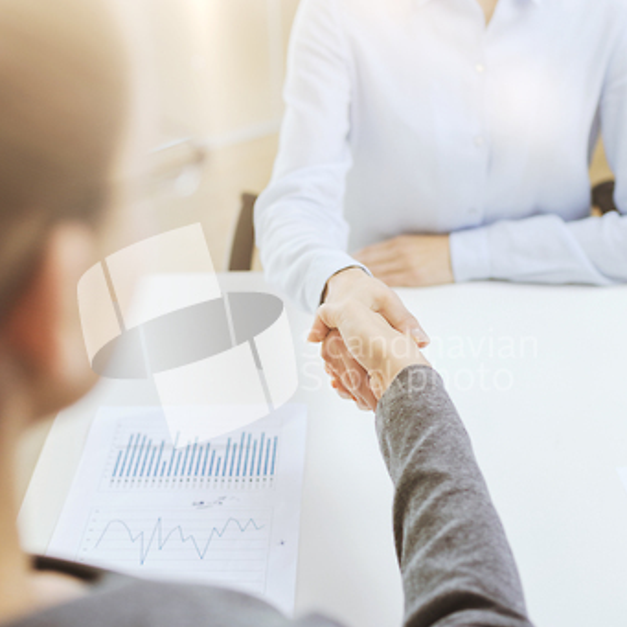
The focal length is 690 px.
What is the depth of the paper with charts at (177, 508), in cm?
53.0
